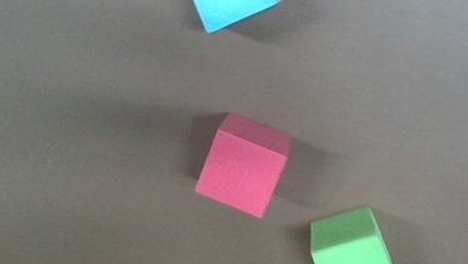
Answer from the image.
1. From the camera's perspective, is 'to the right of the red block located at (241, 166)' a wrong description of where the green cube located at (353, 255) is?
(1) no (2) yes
1
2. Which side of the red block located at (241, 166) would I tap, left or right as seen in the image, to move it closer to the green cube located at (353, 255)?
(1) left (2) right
1
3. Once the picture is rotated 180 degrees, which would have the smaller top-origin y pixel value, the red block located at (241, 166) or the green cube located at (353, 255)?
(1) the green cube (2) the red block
1
